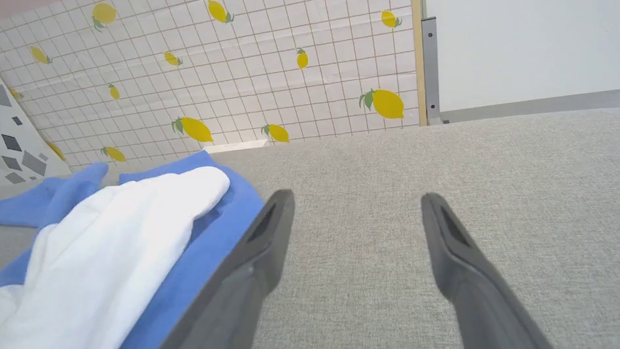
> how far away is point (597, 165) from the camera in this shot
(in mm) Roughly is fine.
247 mm
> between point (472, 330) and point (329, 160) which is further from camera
Point (329, 160)
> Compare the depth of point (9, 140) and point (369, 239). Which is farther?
Point (9, 140)
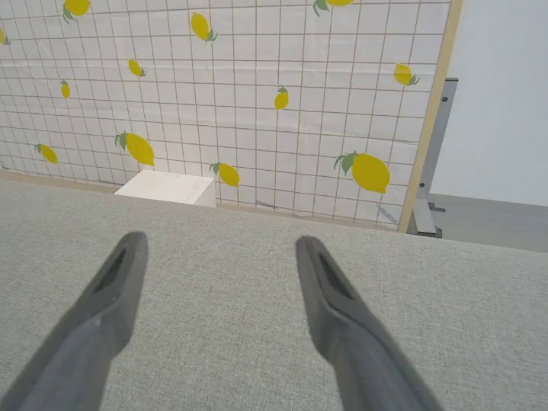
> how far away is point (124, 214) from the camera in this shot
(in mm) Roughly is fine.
415 mm
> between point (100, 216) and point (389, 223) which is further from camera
Point (389, 223)
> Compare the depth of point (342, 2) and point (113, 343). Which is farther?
Point (342, 2)
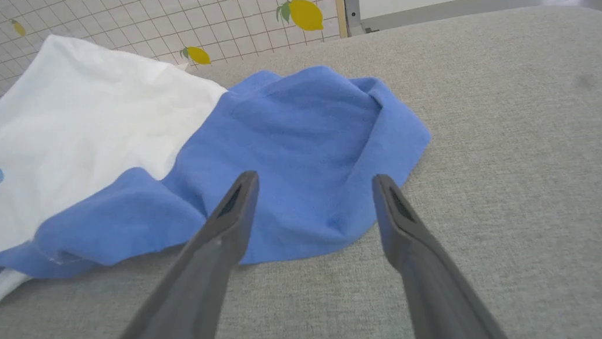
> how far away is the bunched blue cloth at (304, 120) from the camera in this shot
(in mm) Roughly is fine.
190 mm
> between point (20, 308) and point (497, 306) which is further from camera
Point (20, 308)
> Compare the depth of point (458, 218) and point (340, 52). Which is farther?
Point (340, 52)
